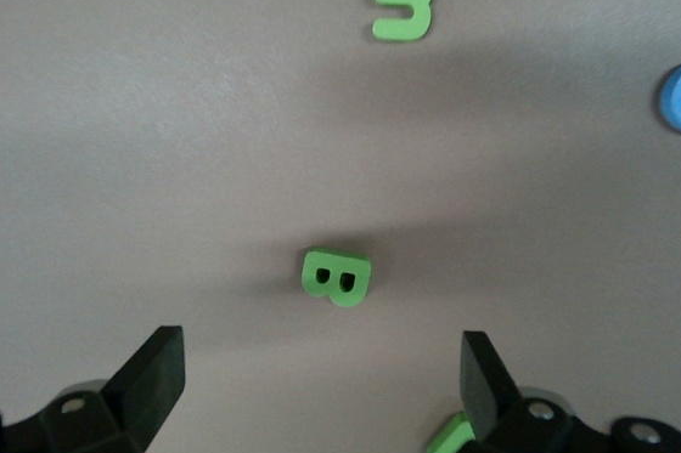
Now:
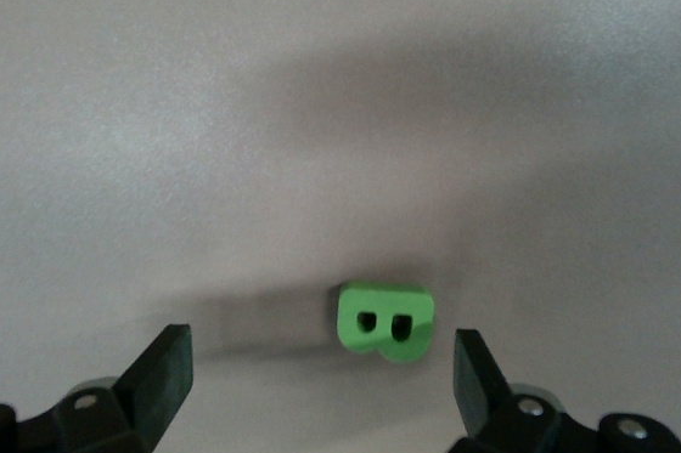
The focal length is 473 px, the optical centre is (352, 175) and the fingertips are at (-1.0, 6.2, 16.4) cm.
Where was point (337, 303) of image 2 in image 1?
[303, 261]
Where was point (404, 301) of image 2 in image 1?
[350, 264]
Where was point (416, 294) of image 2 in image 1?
[360, 260]
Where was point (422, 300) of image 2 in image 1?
[363, 264]
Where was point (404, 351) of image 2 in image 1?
[347, 299]
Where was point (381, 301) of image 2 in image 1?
[334, 262]
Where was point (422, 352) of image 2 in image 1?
[360, 300]
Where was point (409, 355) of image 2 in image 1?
[350, 301]
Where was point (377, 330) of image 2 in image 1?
[329, 282]
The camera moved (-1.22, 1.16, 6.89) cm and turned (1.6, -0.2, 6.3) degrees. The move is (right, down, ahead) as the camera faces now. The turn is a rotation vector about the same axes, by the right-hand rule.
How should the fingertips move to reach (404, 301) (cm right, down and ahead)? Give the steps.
Same point in image 1: (350, 264)
Lens distortion: small
Corrected for the turn = (350, 264) rotated by (-1.6, 0.2, -6.3) degrees = (362, 277)
Disparity in x = 362 - 404 = -42 px
Pixels from centre = 362 - 352 = 10 px
Depth = (focal length × move right - pixels from centre × move ahead) / disparity = (473 × (-1.22) - 10 × 6.89) / (-42) = (-577.06 - 68.9) / (-42) = -645.96 / (-42) = 15.4 cm
Right of the camera = (x - centre x) × depth / focal length = (404 - 352) × 15.4 / 473 = 1.7 cm
Down from the camera = (y - centre y) × depth / focal length = (301 - 175) × 15.4 / 473 = 4.1 cm
From the fingertips = (right, down, depth) - fingertips = (1.7, 4.1, 15.4) - (-1.0, 6.2, 16.4) = (2.7, -2.1, -1.0) cm
Would the fingertips close on that exact spot? no
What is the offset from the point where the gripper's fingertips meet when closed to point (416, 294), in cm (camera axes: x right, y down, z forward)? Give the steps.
Same point in image 1: (360, 260)
Lens distortion: small
Corrected for the turn = (360, 260) rotated by (-1.6, 0.2, -6.3) degrees = (372, 272)
Disparity in x = 372 - 416 = -44 px
Pixels from centre = 372 - 352 = 20 px
Depth = (focal length × move right - pixels from centre × move ahead) / disparity = (473 × (-1.22) - 20 × 6.89) / (-44) = (-577.06 - 137.8) / (-44) = -714.86 / (-44) = 16.2 cm
Right of the camera = (x - centre x) × depth / focal length = (416 - 352) × 16.2 / 473 = 2.2 cm
Down from the camera = (y - centre y) × depth / focal length = (294 - 175) × 16.2 / 473 = 4.1 cm
From the fingertips = (right, down, depth) - fingertips = (2.2, 4.1, 16.2) - (-1.0, 6.2, 16.4) = (3.2, -2.1, -0.2) cm
Would the fingertips close on that exact spot? no
